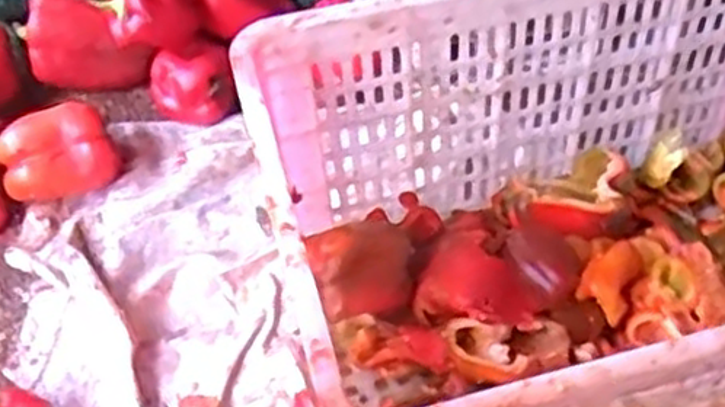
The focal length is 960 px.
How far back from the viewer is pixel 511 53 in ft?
2.65

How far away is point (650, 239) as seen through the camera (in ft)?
2.88

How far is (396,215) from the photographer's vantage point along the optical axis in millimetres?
931

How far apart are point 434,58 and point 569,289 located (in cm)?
22.9

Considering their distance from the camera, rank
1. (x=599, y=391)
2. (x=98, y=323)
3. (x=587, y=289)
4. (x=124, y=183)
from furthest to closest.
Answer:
(x=124, y=183), (x=98, y=323), (x=587, y=289), (x=599, y=391)

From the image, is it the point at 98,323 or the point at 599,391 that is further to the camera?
the point at 98,323

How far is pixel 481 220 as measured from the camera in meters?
0.92

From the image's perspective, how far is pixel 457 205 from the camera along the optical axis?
0.95 m

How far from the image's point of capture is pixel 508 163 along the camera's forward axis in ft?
3.04

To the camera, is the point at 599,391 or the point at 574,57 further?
the point at 574,57

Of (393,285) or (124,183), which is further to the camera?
(124,183)

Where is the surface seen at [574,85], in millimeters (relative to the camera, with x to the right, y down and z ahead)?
(192, -107, 861)

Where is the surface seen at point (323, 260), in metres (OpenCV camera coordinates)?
(-0.033, 0.050, 0.845)

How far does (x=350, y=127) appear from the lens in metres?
0.83

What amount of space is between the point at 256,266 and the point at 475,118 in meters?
0.26

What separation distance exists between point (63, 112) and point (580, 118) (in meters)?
0.50

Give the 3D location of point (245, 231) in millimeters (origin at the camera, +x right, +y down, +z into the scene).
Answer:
(-116, 29, 974)

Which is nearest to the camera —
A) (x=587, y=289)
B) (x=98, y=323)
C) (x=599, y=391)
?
(x=599, y=391)

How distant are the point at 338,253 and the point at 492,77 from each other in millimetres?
203

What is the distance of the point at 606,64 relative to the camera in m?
0.85

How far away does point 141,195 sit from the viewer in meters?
1.00

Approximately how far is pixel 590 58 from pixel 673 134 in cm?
16.4

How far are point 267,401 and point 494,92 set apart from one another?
0.34m
